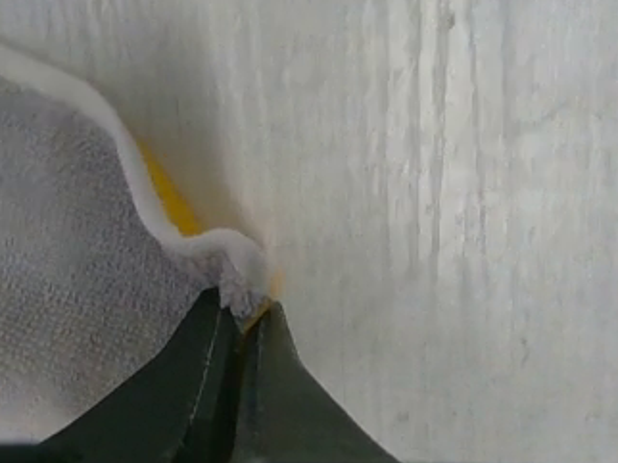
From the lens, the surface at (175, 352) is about 0.110 metres away.
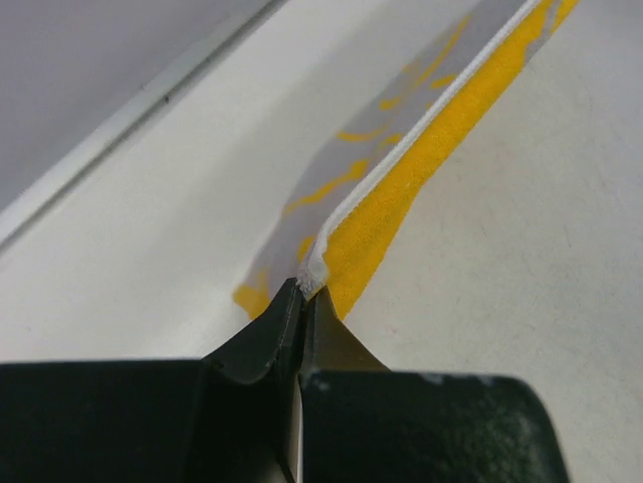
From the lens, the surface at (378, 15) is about 0.434 metres away.
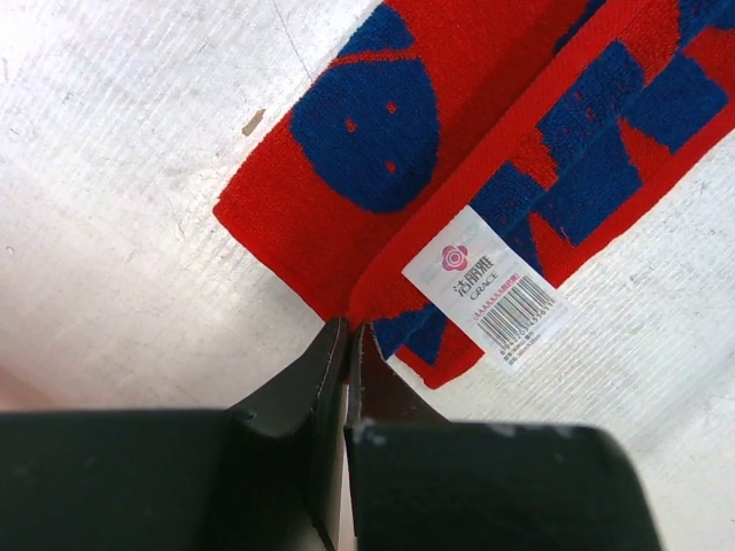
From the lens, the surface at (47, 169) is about 0.176 metres away.
